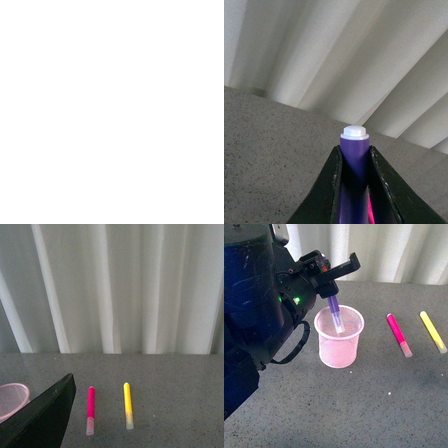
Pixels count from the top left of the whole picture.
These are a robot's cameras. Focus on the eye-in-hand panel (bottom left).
Input: What is the depth gap between the gripper fingertips and the cup at 4,399, along the approach direction only?
Options: 119 mm | 191 mm | 492 mm | 307 mm
Output: 191 mm
Input: Where's the cup at 4,399 relative to the claw, left or right?
Options: right | left
Output: left
Input: I want to point straight at the cup at 4,399. In my camera view, up or down?
Options: down | up
Output: down
